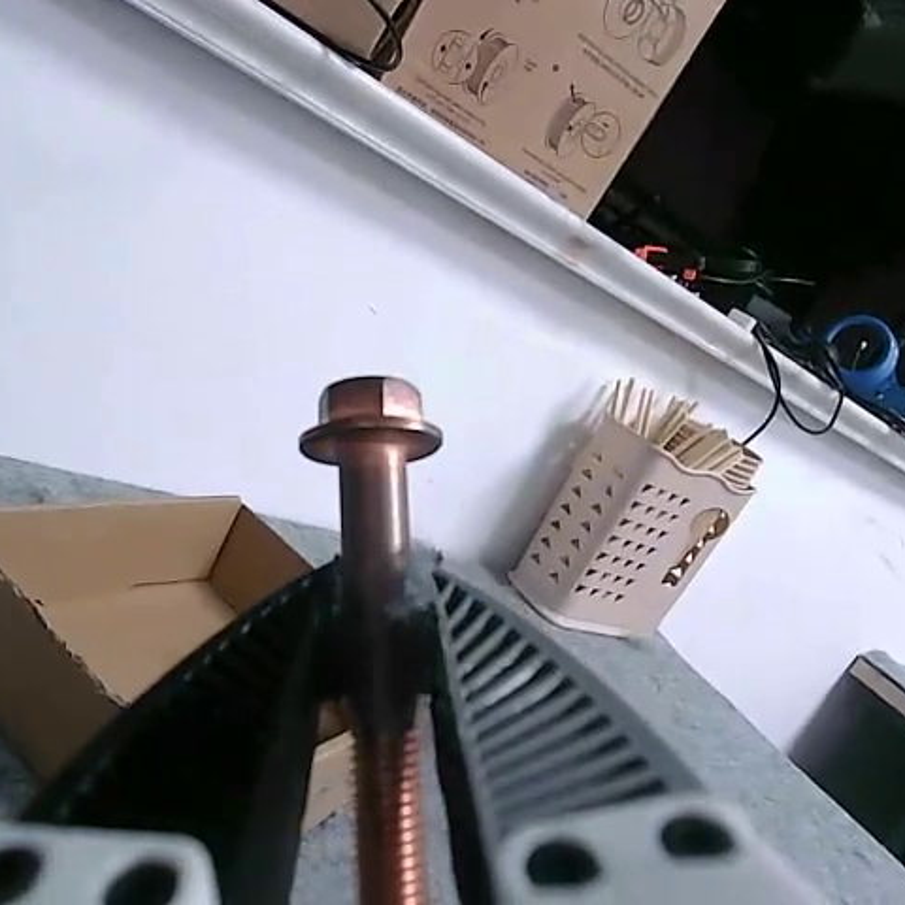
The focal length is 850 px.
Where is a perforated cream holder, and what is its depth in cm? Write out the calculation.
Position in the image: (636, 519)
Edge pixels: (577, 628), (674, 458)
Size in the image = √((674 − 577)² + (628 − 458)²) = 196 px
True size ≈ 15.1 cm
Depth = focal length × true size ÷ size in the image = 850 × 15.1 ÷ 196 = 65.5 cm
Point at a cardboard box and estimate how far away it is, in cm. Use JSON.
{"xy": [557, 85], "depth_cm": 51.2}
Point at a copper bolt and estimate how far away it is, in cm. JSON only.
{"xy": [372, 432], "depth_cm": 10.7}
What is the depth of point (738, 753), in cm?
60.4
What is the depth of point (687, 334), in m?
0.64
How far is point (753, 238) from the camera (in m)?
0.96
